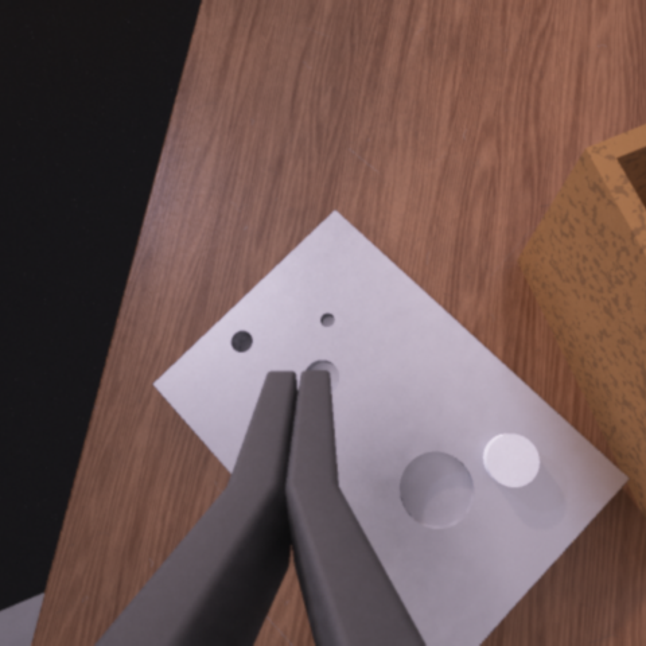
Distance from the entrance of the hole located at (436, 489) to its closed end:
11 mm
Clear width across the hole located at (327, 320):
8 mm
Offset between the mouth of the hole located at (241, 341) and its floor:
18 mm
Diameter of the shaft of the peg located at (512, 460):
26 mm
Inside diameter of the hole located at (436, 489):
39 mm
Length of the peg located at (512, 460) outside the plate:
11 mm
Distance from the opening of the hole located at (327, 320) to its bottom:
9 mm
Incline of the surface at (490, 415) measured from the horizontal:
0 deg
